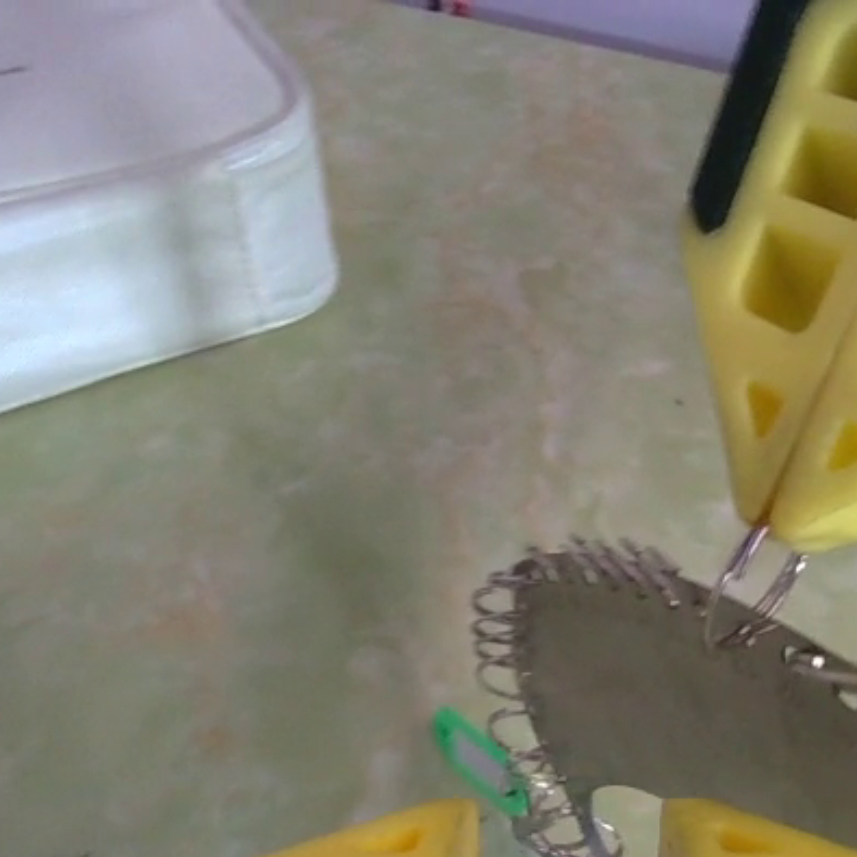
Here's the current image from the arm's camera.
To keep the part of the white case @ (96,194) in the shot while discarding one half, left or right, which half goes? right
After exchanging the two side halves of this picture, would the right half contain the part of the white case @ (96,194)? yes
